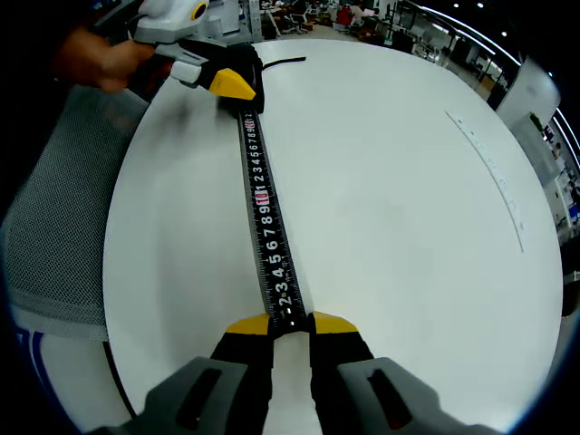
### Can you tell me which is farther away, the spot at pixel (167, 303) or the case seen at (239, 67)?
The case seen at (239, 67).

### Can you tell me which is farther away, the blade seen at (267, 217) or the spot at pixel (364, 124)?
The spot at pixel (364, 124).

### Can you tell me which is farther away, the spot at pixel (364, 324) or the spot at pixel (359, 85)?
The spot at pixel (359, 85).

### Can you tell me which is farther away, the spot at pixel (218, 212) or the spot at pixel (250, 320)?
The spot at pixel (218, 212).

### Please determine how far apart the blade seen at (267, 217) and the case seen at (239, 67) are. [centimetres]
About 17.0 cm.

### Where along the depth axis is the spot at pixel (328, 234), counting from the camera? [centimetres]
About 14.7 cm.

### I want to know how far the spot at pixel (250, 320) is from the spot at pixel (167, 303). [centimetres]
About 8.8 cm.

